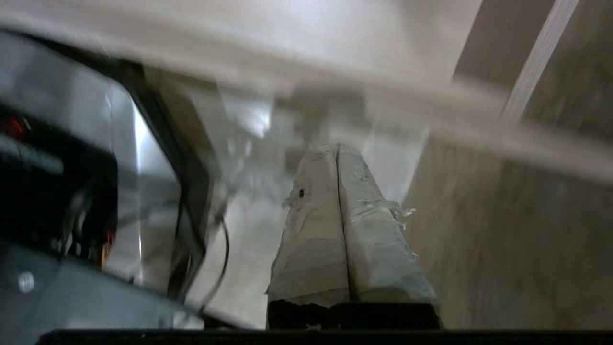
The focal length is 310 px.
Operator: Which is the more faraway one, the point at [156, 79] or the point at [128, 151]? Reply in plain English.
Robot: The point at [156, 79], it's more distant.
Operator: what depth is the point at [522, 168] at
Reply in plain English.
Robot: Around 38.6 centimeters.
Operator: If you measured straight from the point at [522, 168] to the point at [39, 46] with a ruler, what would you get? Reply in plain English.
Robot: About 60.9 centimeters apart.
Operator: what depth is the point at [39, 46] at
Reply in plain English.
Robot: Somewhere near 36.5 centimeters.
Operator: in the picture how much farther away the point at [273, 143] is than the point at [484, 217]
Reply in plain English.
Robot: Just about 22.9 centimeters.
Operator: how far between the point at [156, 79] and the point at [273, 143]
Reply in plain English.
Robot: They're about 26.8 centimeters apart.
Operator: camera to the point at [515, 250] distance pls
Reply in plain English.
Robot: Roughly 37.1 centimeters.
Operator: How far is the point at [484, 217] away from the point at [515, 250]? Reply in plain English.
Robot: I get 7.1 centimeters.
